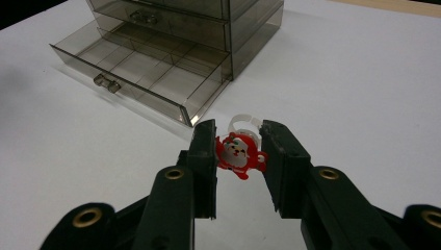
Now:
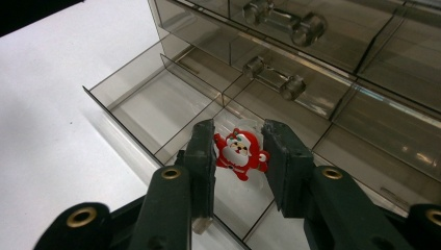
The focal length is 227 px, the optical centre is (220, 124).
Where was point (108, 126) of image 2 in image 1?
[68, 69]
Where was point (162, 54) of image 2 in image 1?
[99, 28]
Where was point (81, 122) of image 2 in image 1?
[51, 70]
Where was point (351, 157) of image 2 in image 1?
[199, 60]
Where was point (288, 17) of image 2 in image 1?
out of view
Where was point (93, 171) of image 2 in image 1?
[60, 88]
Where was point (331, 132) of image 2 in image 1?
[191, 51]
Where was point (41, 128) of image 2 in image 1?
[25, 76]
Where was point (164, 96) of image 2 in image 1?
[102, 51]
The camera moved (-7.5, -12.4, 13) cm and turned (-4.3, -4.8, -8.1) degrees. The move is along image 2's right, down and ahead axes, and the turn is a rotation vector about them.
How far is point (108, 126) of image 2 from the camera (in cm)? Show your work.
Same point in image 1: (68, 69)
Lens distortion: small
Corrected for the turn = (68, 69) rotated by (4.3, 4.8, 8.1) degrees = (101, 35)
Shift in y = 35 − 126 = -91 px
Pixels from centre = 35 − 124 = -89 px
Depth = (focal length × move down − pixels from centre × move ahead) ÷ shift = (227 × (-12.4) − (-89) × 13) ÷ (-91) = (-2814.8 − (-1157)) ÷ (-91) = -1657.8 ÷ (-91) = 18.2 cm
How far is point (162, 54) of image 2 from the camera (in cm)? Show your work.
Same point in image 1: (99, 28)
Lens distortion: small
Corrected for the turn = (99, 28) rotated by (4.3, 4.8, 8.1) degrees = (134, -4)
Shift in y = -4 − 54 = -58 px
Pixels from centre = -4 − 124 = -128 px
Depth = (focal length × move down − pixels from centre × move ahead) ÷ shift = (227 × (-12.4) − (-128) × 13) ÷ (-58) = (-2814.8 − (-1664)) ÷ (-58) = -1150.8 ÷ (-58) = 19.8 cm
